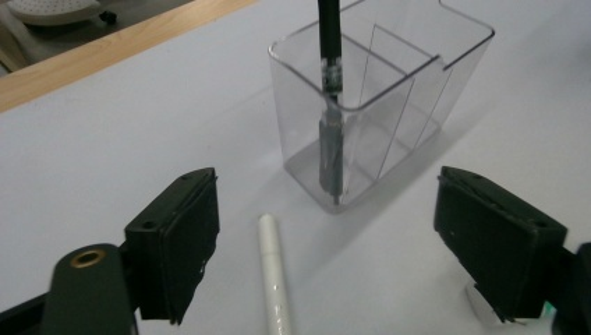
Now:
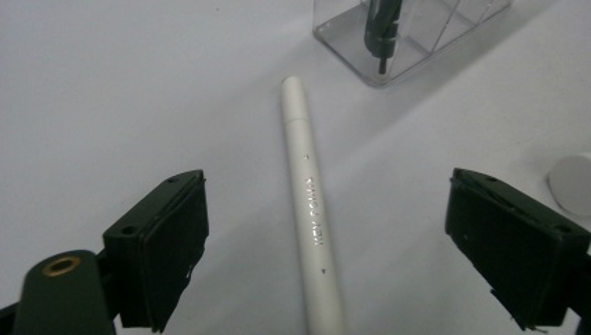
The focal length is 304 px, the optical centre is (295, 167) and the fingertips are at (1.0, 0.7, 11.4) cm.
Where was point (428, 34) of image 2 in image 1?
[374, 162]
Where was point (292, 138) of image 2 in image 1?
[265, 270]
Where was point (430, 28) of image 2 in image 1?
[375, 157]
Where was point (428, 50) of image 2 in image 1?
[374, 178]
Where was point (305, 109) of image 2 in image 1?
[277, 242]
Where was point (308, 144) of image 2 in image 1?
[278, 275]
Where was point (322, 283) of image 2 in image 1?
out of view
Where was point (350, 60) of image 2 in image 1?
[311, 191]
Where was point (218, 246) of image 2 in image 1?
out of view
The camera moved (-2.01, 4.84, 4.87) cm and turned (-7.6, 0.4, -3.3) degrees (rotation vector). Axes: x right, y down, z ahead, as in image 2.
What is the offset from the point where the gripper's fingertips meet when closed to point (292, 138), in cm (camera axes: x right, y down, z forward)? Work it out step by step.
In image 1: (265, 270)
Lens distortion: small
Corrected for the turn = (265, 270) rotated by (7.6, -0.4, 3.3) degrees = (259, 225)
Shift in y = 225 - 138 = 87 px
Pixels from centre = 225 - 167 = 58 px
Depth = (focal length * move down - pixels from centre * move ahead) / shift = (304 * 4.84 - 58 * 4.87) / 87 = (1471.36 - 282.46) / 87 = 1188.9 / 87 = 13.7 cm
Right of the camera = (x - centre x) * depth / focal length = (292 - 295) * 13.7 / 304 = -0.1 cm
Down from the camera = (y - centre y) * depth / focal length = (138 - 167) * 13.7 / 304 = -1.3 cm
Offset = (right, down, depth) - fingertips = (-0.1, -1.3, 13.7) - (1.0, 0.7, 11.4) = (-1.1, -2.0, 2.3) cm
Between the fingers? no
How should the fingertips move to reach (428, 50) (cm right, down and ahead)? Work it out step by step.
In image 1: (374, 178)
Lens distortion: small
Corrected for the turn = (374, 178) rotated by (7.6, -0.4, 3.3) degrees = (372, 142)
Shift in y = 142 - 50 = 92 px
Pixels from centre = 142 - 167 = -25 px
Depth = (focal length * move down - pixels from centre * move ahead) / shift = (304 * 4.84 - (-25) * 4.87) / 92 = (1471.36 - (-121.75)) / 92 = 1593.11 / 92 = 17.3 cm
Right of the camera = (x - centre x) * depth / focal length = (428 - 295) * 17.3 / 304 = 7.6 cm
Down from the camera = (y - centre y) * depth / focal length = (50 - 167) * 17.3 / 304 = -6.7 cm
Offset = (right, down, depth) - fingertips = (7.6, -6.7, 17.3) - (1.0, 0.7, 11.4) = (6.6, -7.4, 5.9) cm
Between the fingers? no
